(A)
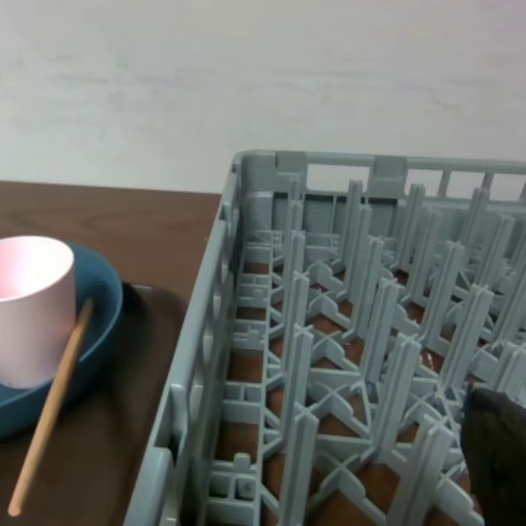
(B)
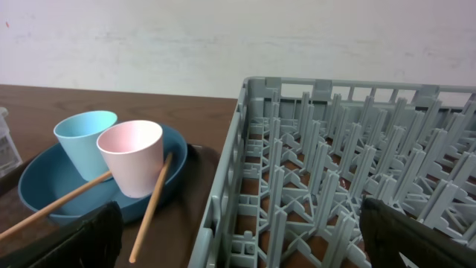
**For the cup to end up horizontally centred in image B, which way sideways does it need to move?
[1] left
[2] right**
2

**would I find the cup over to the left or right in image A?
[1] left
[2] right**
1

